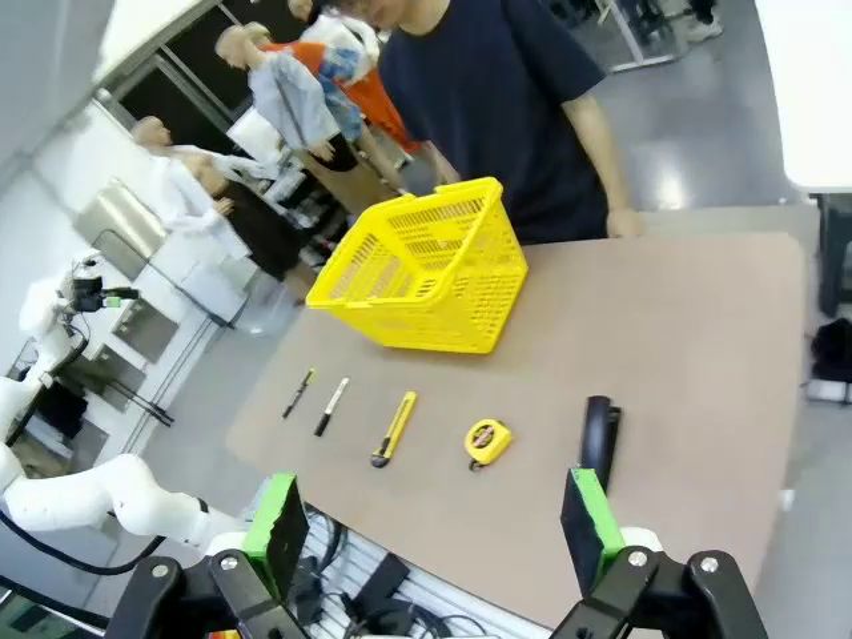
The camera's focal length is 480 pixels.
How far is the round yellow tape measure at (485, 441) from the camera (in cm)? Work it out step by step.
Physical span ≈ 6.2 cm
Edge pixels: (472, 455), (503, 424)
Span in pixels = sqrt((503 - 472)^2 + (455 - 424)^2) = 44 px
Depth = focal length * physical span / span in pixels = 480 * 6.2 / 44 = 67.6 cm
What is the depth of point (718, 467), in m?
0.46
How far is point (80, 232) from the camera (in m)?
3.16
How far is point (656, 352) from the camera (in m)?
0.60
